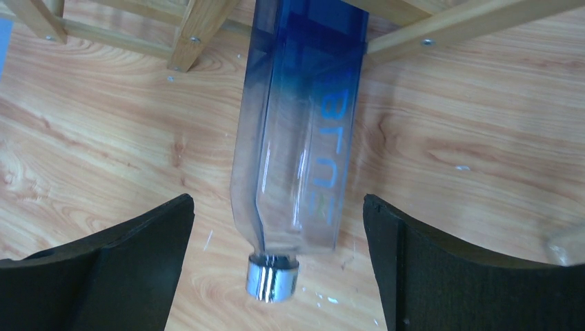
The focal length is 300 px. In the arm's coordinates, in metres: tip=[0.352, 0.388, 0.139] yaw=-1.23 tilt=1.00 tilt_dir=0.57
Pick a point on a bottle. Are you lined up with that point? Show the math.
Bottle: at (308, 45)
Going straight down, the gripper lands at: (303, 200)
Offset right in the picture: about 0.008 m
Offset up in the picture: about 0.096 m
Picture right, in the arm's axes = (cos(yaw), sin(yaw)) = (cos(-1.23), sin(-1.23)) = (0.334, -0.942)
Picture up, in the arm's axes = (-sin(yaw), cos(yaw)) = (0.942, 0.334)
Move = offset right * picture right + offset up * picture up = 0.008 * (0.334, -0.942) + 0.096 * (0.942, 0.334) = (0.093, 0.025) m
Goal = tip + move = (0.352, 0.388) + (0.093, 0.025) = (0.445, 0.413) m
Length of the move = sqrt(0.093^2 + 0.025^2) = 0.096 m
Lined up (within 0.02 m)? 0.096 >= 0.02, so no
